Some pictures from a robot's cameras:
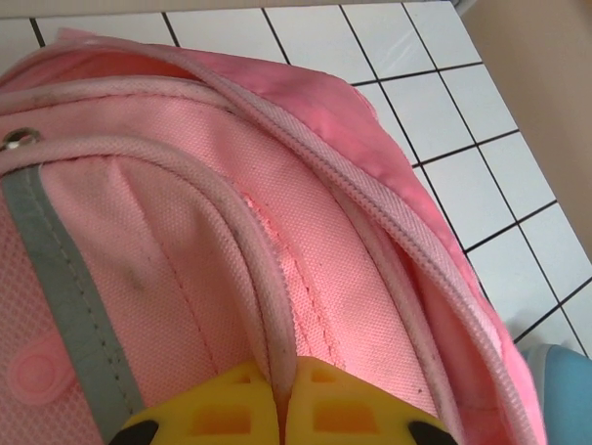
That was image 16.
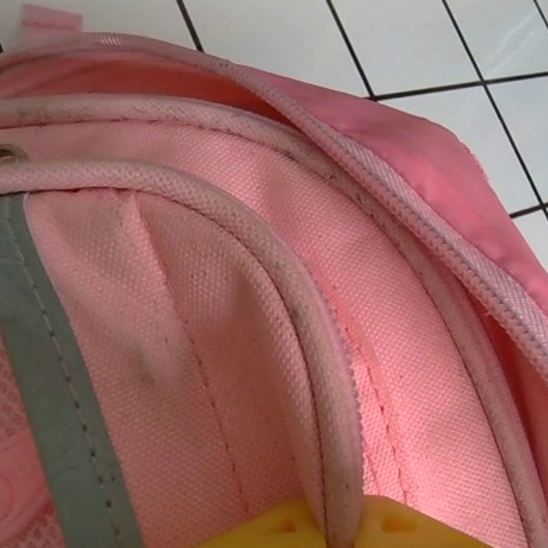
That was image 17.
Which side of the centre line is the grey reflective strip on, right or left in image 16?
left

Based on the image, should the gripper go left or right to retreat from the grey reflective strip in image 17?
right

